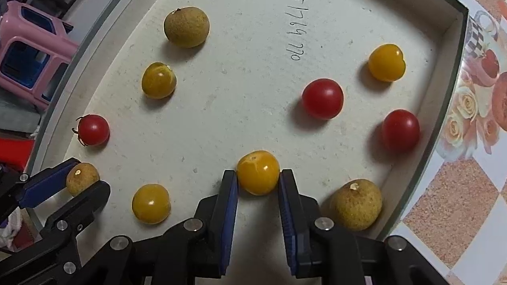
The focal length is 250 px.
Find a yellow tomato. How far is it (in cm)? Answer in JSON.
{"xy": [258, 171], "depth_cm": 11.2}
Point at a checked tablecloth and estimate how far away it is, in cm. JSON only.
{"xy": [461, 187], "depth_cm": 11.2}
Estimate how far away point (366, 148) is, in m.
0.126
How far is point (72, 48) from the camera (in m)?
0.836
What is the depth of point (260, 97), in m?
0.138
